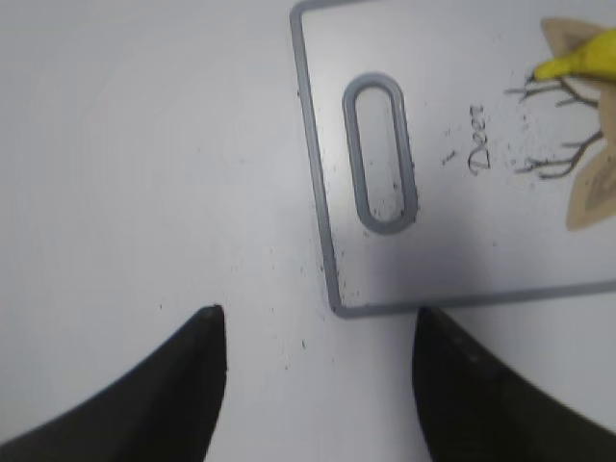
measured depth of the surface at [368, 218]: 32.0cm
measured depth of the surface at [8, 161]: 35.3cm
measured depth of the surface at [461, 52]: 30.4cm
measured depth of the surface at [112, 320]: 35.5cm
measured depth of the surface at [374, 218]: 32.1cm
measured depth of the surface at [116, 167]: 34.4cm
